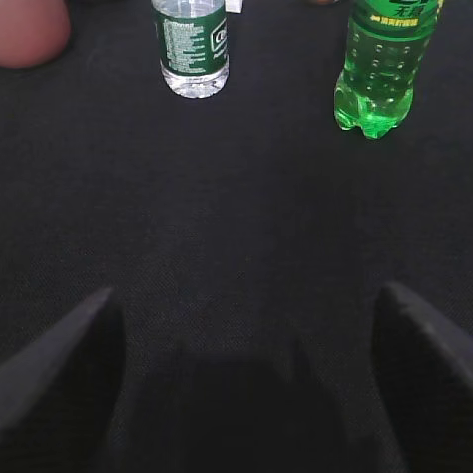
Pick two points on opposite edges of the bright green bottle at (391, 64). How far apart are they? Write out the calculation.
Physical span ≈ 4.6 cm
Edges: (345, 50), (417, 73)
Span in pixels = sqrt((417 - 345)^2 + (73 - 50)^2) = 76 px
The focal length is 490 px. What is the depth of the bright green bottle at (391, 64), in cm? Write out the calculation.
Distance from the camera = focal length * physical span / span in pixels = 490 * 4.6 / 76 = 29.7 cm
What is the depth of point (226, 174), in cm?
32.0
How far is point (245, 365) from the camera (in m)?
0.25
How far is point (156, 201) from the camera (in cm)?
30.7
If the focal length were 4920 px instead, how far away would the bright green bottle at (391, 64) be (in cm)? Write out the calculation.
Distance from the camera = focal length * physical span / span in pixels = 4920 * 4.6 / 76 = 297.8 cm
